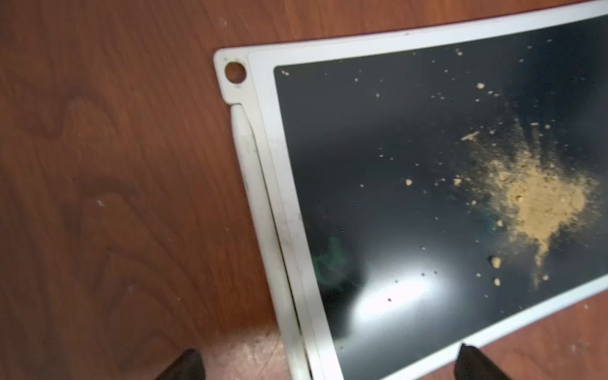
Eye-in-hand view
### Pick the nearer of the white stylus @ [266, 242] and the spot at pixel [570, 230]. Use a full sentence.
In the comparison between the white stylus @ [266, 242] and the spot at pixel [570, 230], the closer to the camera is the white stylus @ [266, 242].

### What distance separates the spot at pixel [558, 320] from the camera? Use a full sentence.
The spot at pixel [558, 320] sits 15.0 centimetres from the camera.

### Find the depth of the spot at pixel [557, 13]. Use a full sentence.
The range from the camera to the spot at pixel [557, 13] is 14.3 centimetres.

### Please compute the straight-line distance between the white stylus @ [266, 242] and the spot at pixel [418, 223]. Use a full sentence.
The segment joining the white stylus @ [266, 242] and the spot at pixel [418, 223] has a length of 7.3 centimetres.

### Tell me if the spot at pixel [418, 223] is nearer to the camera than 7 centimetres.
no

